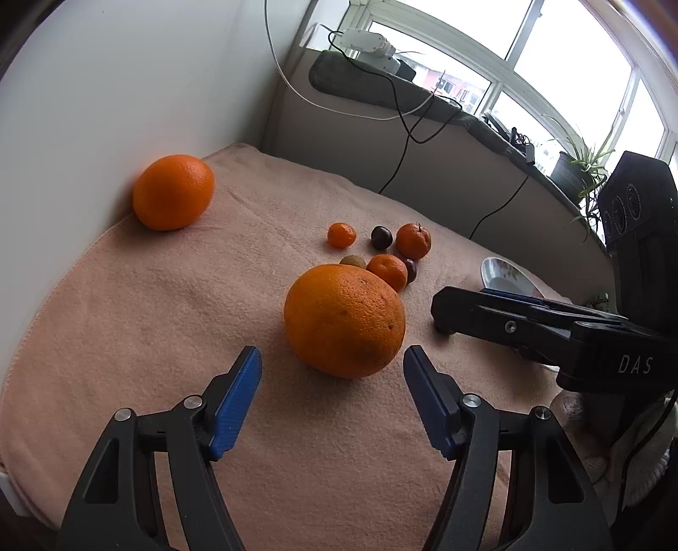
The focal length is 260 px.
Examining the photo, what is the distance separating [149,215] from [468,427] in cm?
23.1

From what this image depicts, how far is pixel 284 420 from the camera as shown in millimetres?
123

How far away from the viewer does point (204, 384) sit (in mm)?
120

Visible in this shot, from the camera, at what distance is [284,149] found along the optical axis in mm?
480

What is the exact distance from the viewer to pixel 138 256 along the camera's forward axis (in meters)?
0.155

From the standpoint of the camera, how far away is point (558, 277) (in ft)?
1.880

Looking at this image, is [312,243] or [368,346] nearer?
[368,346]

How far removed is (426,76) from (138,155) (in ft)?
4.205

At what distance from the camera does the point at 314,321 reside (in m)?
0.127

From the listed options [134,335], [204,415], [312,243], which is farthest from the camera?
[312,243]

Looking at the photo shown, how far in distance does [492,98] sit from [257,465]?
1478 mm

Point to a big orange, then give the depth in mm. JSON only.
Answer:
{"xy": [343, 320], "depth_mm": 124}

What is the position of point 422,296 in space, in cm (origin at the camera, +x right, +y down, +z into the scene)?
(8.7, 1.4, 24.5)

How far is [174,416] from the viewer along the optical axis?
0.207 ft

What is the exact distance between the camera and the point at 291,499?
9.3 cm

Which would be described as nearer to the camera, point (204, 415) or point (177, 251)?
point (204, 415)

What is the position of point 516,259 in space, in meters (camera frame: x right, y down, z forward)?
(0.479, -0.059, 0.561)

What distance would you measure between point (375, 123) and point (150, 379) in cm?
49.9
